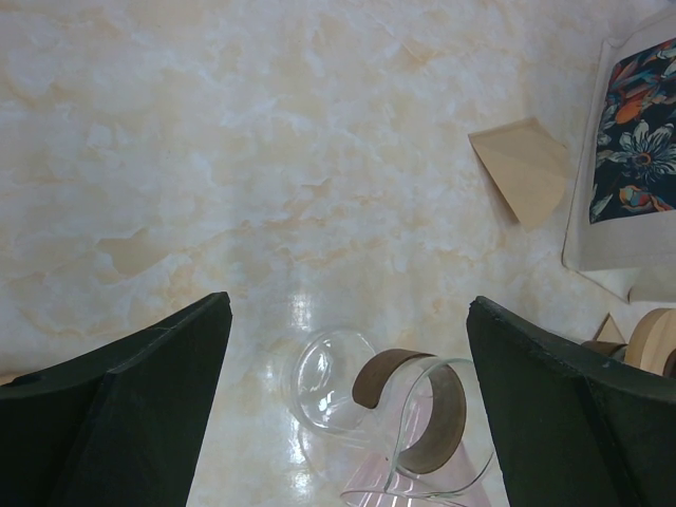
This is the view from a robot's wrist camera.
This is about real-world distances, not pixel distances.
The straight-line distance between the spot at <41, 350> and the spot at <157, 458> is 8 inches.
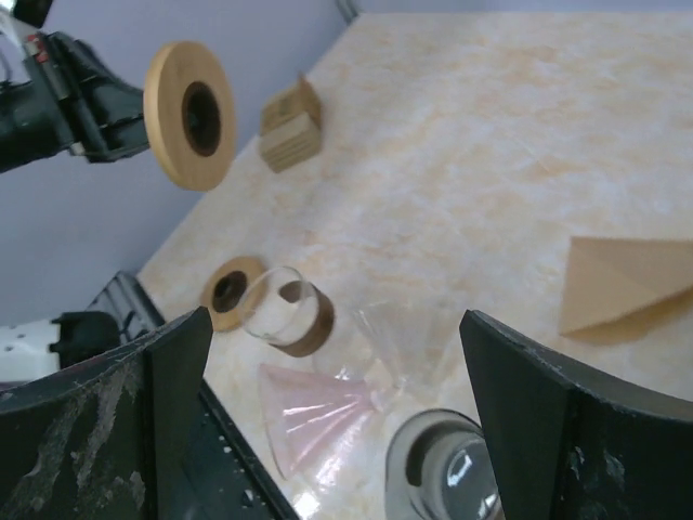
The straight-line distance between the spot at <108, 47> and the spot at <106, 246> is 14 inches.
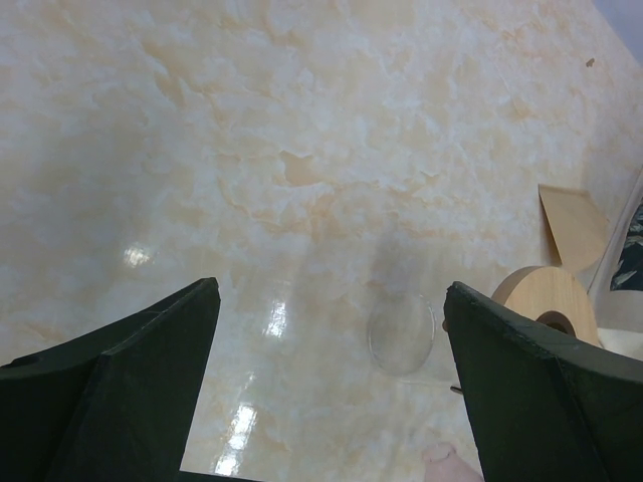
The straight-line distance between the spot at <427, 271> and the spot at <330, 62> is 9 inches.
